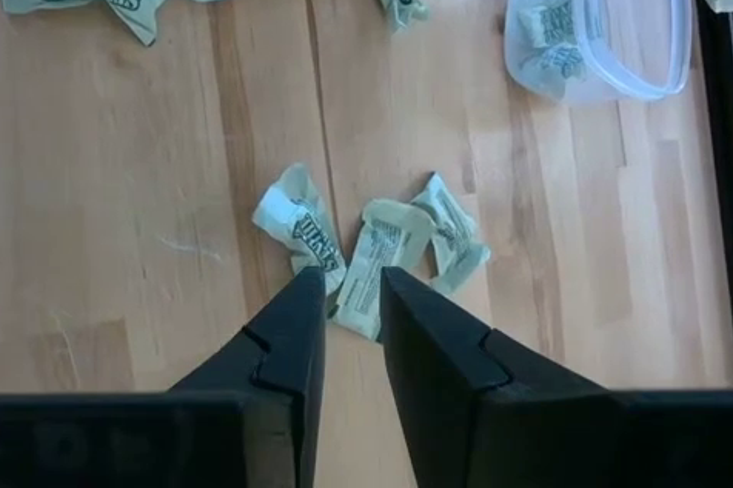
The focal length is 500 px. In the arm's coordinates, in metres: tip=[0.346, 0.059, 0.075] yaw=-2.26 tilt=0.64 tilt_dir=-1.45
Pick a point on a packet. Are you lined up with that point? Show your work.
Packet: pixel (293, 219)
Where the gripper would land if it went straight down: (234, 279)
Offset right in the image ~ 0.018 m
Offset up in the image ~ 0.022 m
Image right, in the arm's axes = (cos(yaw), sin(yaw)) = (cos(-2.26), sin(-2.26)) = (-0.636, -0.772)
Image up, in the arm's axes = (-sin(yaw), cos(yaw)) = (0.772, -0.636)
Move = offset right * image right + offset up * image up = 0.018 * (-0.636, -0.772) + 0.022 * (0.772, -0.636) = (0.006, -0.028) m
Goal = tip + move = (0.346, 0.059) + (0.006, -0.028) = (0.352, 0.031) m
Length of the move = sqrt(0.006**2 + (-0.028)**2) = 0.029 m
Lined up (within 0.02 m)? 0.029 >= 0.02, so no
